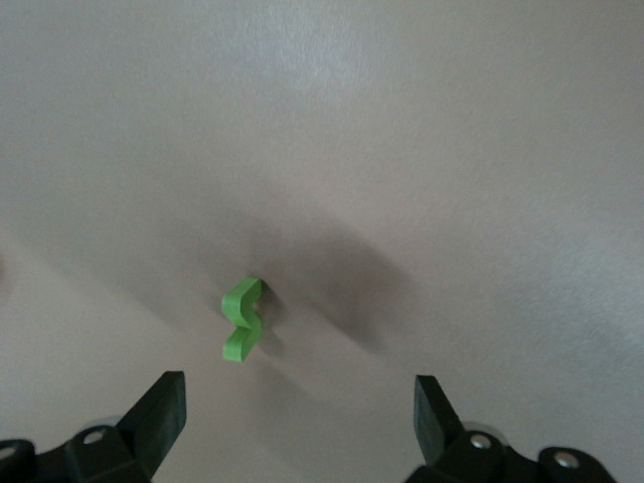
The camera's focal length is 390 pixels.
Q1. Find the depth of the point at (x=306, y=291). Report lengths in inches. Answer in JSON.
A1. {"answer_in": 7.3}

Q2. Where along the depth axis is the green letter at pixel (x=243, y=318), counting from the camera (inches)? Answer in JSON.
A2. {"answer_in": 6.6}

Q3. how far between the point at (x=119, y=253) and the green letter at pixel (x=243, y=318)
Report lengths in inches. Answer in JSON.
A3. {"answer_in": 3.2}

